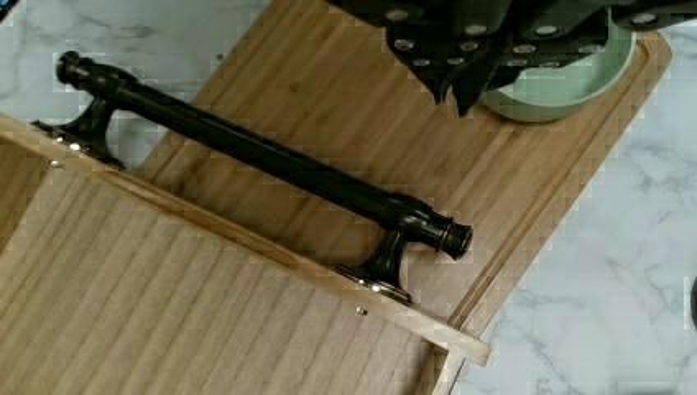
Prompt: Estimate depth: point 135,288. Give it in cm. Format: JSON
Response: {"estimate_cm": 38.6}

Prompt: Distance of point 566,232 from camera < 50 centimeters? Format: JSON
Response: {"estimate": true}

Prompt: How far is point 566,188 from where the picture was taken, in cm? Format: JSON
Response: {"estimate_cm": 38.5}

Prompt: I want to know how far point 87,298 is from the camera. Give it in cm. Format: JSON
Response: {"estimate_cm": 38.8}

